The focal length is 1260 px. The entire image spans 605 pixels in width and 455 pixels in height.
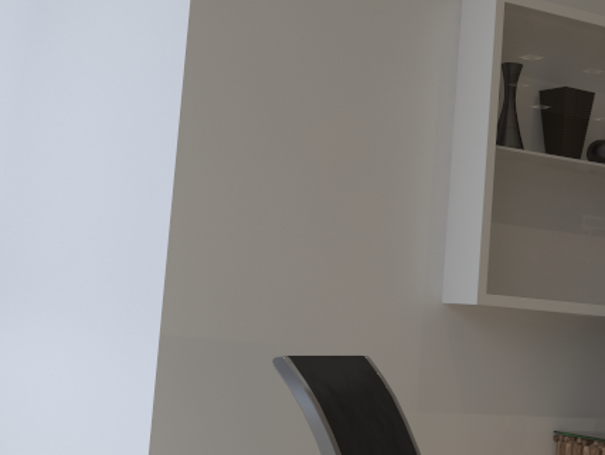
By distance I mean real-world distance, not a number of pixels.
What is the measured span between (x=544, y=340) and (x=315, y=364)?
4.22 feet

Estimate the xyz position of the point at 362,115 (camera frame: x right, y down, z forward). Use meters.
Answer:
(0.17, -0.32, 3.60)

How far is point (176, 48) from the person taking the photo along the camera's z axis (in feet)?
11.1

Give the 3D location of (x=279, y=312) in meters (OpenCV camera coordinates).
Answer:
(-0.06, 0.23, 3.45)

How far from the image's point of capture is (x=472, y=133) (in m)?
3.67

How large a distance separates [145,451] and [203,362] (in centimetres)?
27

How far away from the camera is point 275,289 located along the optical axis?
344 centimetres

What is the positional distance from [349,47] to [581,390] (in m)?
1.34

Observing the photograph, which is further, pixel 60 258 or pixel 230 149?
pixel 60 258

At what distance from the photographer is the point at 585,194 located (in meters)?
3.79

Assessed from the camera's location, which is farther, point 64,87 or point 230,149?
point 64,87

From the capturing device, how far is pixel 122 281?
354cm

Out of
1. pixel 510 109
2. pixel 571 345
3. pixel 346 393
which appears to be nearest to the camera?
pixel 346 393

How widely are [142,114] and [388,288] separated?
0.86m

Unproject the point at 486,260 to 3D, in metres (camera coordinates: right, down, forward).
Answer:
(0.53, 0.09, 3.60)

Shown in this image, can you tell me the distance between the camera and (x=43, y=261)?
13.6 ft

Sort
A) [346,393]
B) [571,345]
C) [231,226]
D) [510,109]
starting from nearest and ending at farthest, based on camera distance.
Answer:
[346,393], [231,226], [510,109], [571,345]

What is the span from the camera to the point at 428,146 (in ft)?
12.2

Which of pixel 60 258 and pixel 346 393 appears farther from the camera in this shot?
pixel 60 258

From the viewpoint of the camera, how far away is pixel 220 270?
11.0ft

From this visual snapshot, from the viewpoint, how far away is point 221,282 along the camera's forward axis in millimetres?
3365

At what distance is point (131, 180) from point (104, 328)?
17.0 inches

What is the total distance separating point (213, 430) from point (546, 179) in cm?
123
